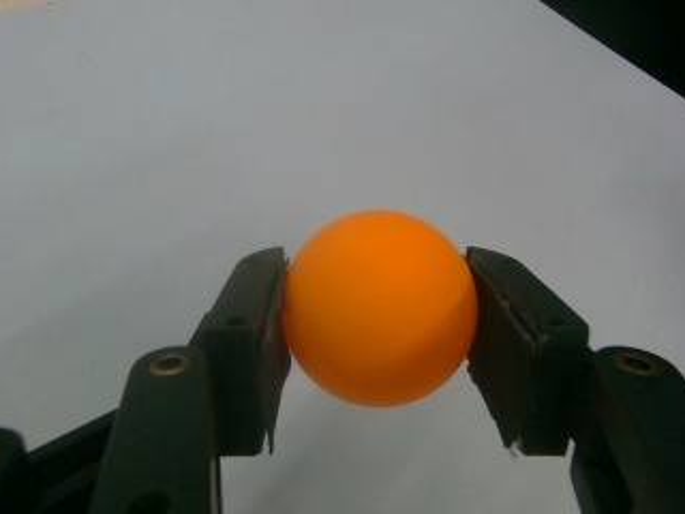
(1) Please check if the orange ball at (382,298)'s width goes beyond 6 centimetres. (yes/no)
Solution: No.
